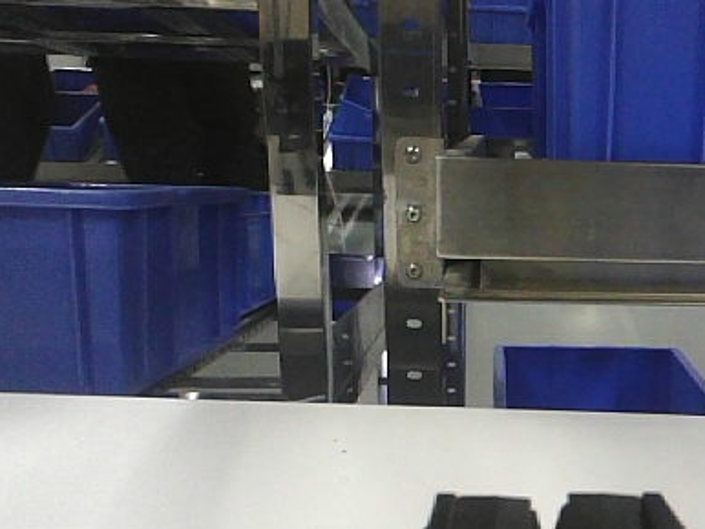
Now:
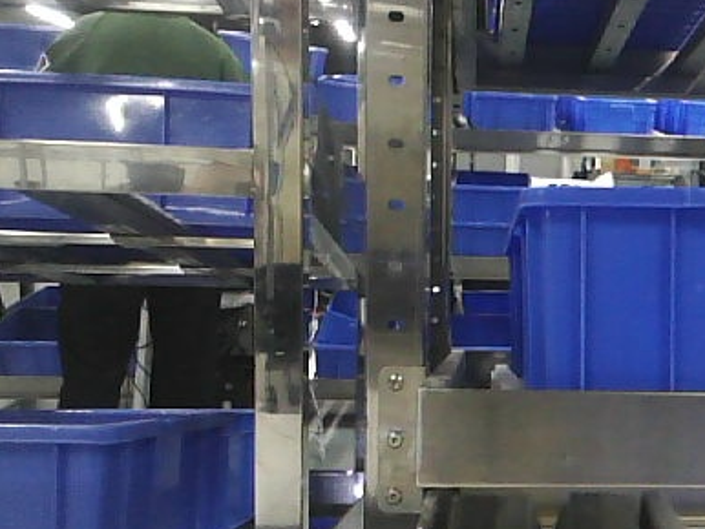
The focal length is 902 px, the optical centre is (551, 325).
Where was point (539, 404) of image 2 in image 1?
[563, 175]
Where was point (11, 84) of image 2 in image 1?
out of view
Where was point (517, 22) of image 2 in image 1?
out of view
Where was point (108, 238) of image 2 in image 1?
out of view
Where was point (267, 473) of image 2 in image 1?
[285, 244]
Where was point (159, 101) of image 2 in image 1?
out of view
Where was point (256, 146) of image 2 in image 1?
out of view
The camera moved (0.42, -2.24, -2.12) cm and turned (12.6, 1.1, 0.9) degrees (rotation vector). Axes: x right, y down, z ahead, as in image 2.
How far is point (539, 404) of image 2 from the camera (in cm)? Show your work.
Same point in image 1: (563, 175)
Lens distortion: small
Without the rotation = (563, 175) rotated by (-12.6, -1.1, -0.9) degrees = (545, 375)
Shift in y = 375 - 404 = -29 px
Pixels from centre = 375 - 325 = 50 px
Depth = (focal length * move down - pixels from centre * move ahead) / shift = (902 * (-2.24) - 50 * (-2.12)) / (-29) = (-2020.48 - (-106)) / (-29) = -1914.48 / (-29) = 66.0 cm
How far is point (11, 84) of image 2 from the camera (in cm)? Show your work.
Same point in image 1: out of view, so can't triangulate
Depth by eye ~ 107.0 cm
